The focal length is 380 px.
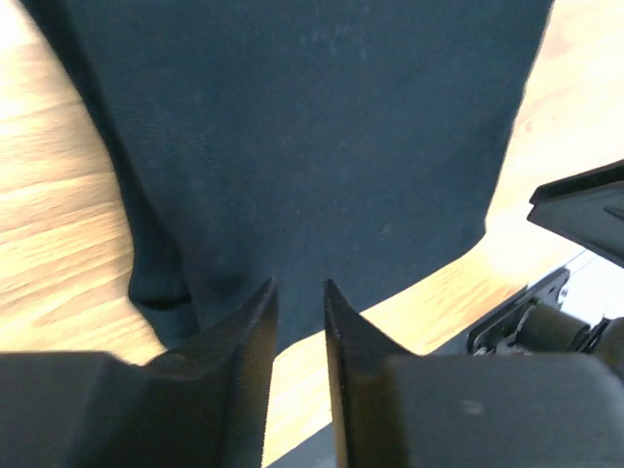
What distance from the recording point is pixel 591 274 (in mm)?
534

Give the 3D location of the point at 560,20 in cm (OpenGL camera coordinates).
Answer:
(18.5, 16.5, -28.5)

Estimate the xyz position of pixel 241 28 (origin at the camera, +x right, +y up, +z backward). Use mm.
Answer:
(-27, 77, -139)

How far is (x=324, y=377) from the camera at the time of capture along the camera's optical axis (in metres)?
0.29

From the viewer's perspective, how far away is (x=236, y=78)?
0.15m

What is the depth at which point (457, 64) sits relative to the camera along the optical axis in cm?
22.1

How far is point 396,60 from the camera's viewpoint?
0.630ft

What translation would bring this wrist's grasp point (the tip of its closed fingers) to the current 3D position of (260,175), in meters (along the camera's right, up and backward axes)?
(-0.018, 0.045, -0.019)

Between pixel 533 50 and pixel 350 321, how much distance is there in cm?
27.2

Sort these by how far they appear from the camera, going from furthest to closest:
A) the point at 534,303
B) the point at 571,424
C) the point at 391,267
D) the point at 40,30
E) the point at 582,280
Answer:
1. the point at 582,280
2. the point at 534,303
3. the point at 391,267
4. the point at 40,30
5. the point at 571,424

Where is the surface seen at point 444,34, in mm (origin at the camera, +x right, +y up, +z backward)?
(70, 111, -204)

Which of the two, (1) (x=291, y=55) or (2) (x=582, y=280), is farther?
(2) (x=582, y=280)

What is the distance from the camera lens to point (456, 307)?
0.36m

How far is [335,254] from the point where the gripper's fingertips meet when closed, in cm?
7.1

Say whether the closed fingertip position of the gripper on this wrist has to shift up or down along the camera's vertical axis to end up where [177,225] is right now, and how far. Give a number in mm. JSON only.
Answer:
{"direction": "up", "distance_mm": 22}

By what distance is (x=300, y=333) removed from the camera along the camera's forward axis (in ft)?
0.75

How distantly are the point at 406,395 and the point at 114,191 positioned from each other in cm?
15.0

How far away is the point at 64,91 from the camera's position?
13.1 centimetres

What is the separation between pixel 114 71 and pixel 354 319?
0.11m

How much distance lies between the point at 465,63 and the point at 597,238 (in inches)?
4.87

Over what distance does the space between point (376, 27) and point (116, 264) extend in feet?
0.52

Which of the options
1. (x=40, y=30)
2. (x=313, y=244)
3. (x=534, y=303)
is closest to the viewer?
(x=40, y=30)

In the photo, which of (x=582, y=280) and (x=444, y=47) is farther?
(x=582, y=280)

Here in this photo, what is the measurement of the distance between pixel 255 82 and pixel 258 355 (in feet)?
0.34

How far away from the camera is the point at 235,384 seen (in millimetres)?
78

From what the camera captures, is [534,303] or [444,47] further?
[534,303]

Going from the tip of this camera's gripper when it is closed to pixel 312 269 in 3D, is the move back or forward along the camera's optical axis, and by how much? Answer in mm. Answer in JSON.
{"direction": "forward", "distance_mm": 62}
